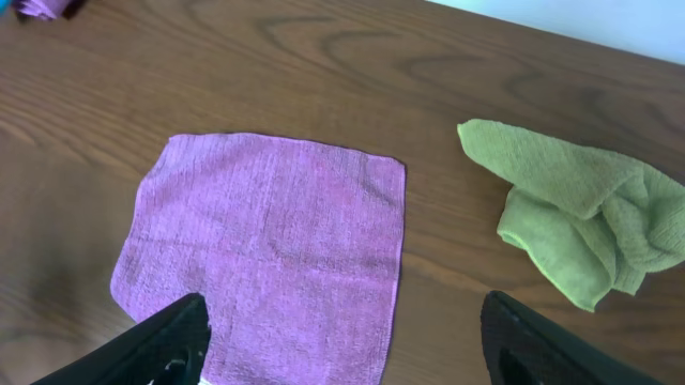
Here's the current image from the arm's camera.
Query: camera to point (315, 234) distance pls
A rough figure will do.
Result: 39 cm.
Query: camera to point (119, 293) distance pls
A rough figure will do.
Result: 38 cm.
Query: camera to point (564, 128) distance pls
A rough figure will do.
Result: 41 cm.
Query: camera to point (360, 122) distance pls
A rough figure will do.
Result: 42 cm.
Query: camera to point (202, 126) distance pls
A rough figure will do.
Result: 43 cm.
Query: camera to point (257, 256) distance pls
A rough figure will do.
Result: 38 cm.
